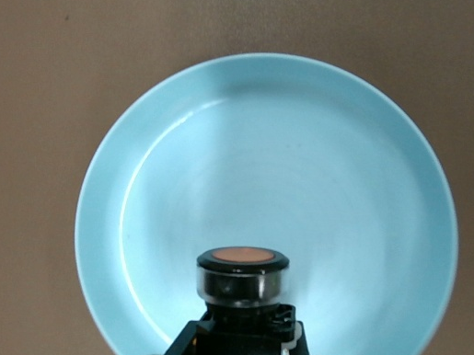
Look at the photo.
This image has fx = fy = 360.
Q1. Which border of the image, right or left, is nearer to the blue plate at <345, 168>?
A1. right

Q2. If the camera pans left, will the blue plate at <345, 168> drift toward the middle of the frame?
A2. no

